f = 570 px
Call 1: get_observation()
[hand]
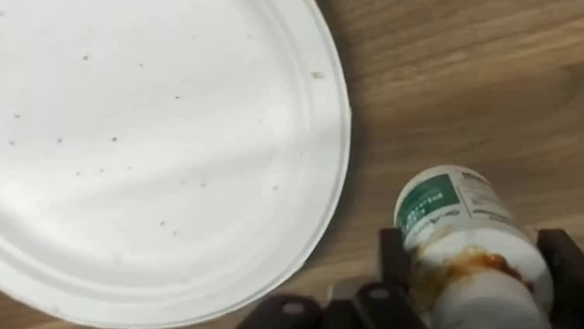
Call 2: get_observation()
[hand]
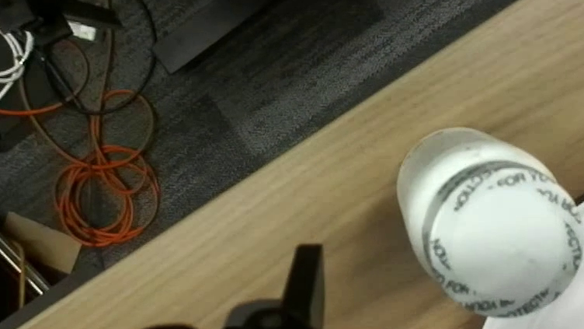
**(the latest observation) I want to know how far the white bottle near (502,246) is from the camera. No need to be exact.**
14 centimeters

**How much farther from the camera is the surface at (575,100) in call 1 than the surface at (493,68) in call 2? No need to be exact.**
4 centimeters

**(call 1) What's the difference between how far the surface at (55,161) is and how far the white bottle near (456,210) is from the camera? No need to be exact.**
14 centimeters

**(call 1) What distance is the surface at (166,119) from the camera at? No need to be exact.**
29 centimeters

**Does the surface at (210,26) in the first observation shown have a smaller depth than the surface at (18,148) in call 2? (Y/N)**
Y

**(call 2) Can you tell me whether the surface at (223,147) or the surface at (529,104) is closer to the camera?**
the surface at (529,104)

